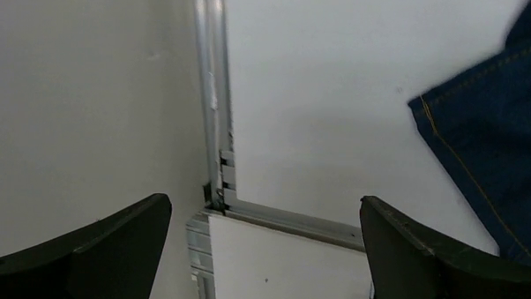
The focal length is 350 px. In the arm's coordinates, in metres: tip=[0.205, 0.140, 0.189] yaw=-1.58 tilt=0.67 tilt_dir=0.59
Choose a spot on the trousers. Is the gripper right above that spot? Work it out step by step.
Trousers: at (503, 152)
Spot straight below the gripper: (352, 121)
Offset right in the picture ≈ 0.112 m
Offset up in the picture ≈ -0.009 m
Picture right, in the arm's axes = (cos(yaw), sin(yaw)) = (cos(-1.58), sin(-1.58)) = (-0.009, -1.000)
Picture up, in the arm's axes = (-sin(yaw), cos(yaw)) = (1.000, -0.009)
Move = offset right · picture right + offset up · picture up = 0.112 · (-0.009, -1.000) + (-0.009) · (1.000, -0.009) = (-0.010, -0.112) m
Goal = tip + move = (0.205, 0.140) + (-0.010, -0.112) = (0.195, 0.028) m
Length of the move = √((-0.010)² + (-0.112)²) = 0.112 m
Lined up (within 0.02 m)? 0.112 ≥ 0.02, so no
